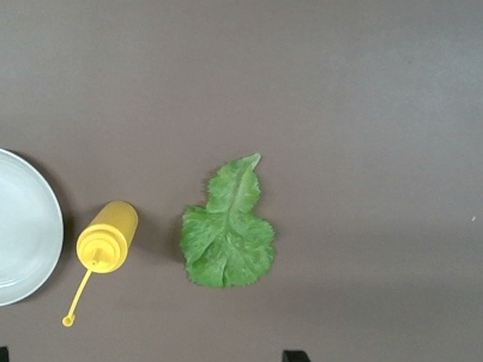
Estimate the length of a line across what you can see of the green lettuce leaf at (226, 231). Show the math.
Real size: about 13.9 cm
Edges: (215, 176), (237, 286)
Apparent size = sqrt((237 - 215)^2 + (286 - 176)^2) = 112 px
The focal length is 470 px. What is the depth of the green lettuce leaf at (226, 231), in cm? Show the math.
Depth = focal length * real size / apparent size = 470 * 13.9 / 112 = 58.3 cm
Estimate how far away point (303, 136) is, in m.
0.554
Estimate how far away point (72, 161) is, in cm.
56.1
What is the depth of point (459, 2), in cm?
52.8
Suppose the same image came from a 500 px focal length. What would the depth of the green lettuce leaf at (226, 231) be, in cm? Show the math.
Depth = focal length * real size / apparent size = 500 * 13.9 / 112 = 62.1 cm
